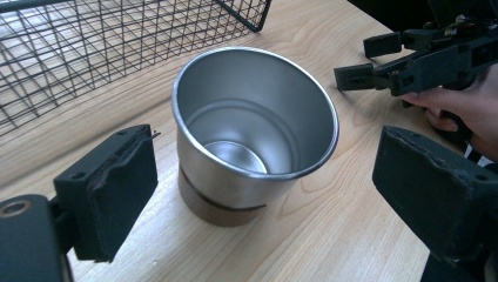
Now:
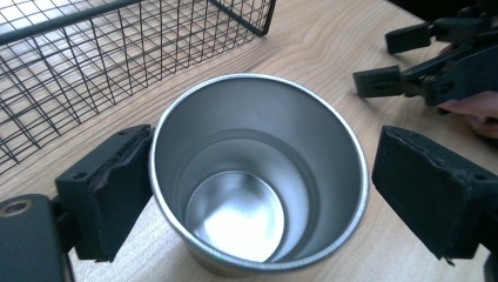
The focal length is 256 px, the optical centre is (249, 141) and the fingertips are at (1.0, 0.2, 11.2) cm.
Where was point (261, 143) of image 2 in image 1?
[253, 112]
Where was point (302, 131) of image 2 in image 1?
[287, 99]
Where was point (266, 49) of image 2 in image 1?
[260, 43]
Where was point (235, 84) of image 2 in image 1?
[234, 55]
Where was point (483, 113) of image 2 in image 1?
[437, 106]
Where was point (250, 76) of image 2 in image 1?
[247, 50]
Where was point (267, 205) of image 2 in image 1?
[256, 167]
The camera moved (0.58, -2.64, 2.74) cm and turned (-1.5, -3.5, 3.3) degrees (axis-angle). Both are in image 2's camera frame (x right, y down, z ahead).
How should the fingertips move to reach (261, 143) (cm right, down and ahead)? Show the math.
In image 1: (253, 112)
Lens distortion: small
Without the rotation = (253, 112) rotated by (1.5, 3.5, -3.3) degrees = (267, 104)
Parallax in y = 104 - 143 = -39 px
Pixels from centre = 104 - 141 = -37 px
Depth = (focal length × move down - pixels from centre × move ahead) / parallax = (256 × (-2.64) - (-37) × 2.74) / (-39) = (-675.84 - (-101.38)) / (-39) = -574.46 / (-39) = 14.7 cm
Right of the camera = (x - centre x) × depth / focal length = (261 - 249) × 14.7 / 256 = 0.7 cm
Down from the camera = (y - centre y) × depth / focal length = (143 - 141) × 14.7 / 256 = 0.1 cm
From the fingertips = (right, down, depth) - fingertips = (0.7, 0.1, 14.7) - (1.0, 0.2, 11.2) = (-0.3, -0.1, 3.5) cm
Would closing now pinch that exact spot? no
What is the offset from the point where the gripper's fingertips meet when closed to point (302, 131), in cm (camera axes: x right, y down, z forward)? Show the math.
In image 1: (287, 99)
Lens distortion: small
Without the rotation = (287, 99) rotated by (1.5, 3.5, -3.3) degrees = (301, 89)
Parallax in y = 89 - 131 = -42 px
Pixels from centre = 89 - 141 = -52 px
Depth = (focal length × move down - pixels from centre × move ahead) / parallax = (256 × (-2.64) - (-52) × 2.74) / (-42) = (-675.84 - (-142.48)) / (-42) = -533.36 / (-42) = 12.7 cm
Right of the camera = (x - centre x) × depth / focal length = (302 - 249) × 12.7 / 256 = 2.6 cm
Down from the camera = (y - centre y) × depth / focal length = (131 - 141) × 12.7 / 256 = -0.5 cm
From the fingertips = (right, down, depth) - fingertips = (2.6, -0.5, 12.7) - (1.0, 0.2, 11.2) = (1.6, -0.7, 1.5) cm
Would closing now pinch that exact spot? no
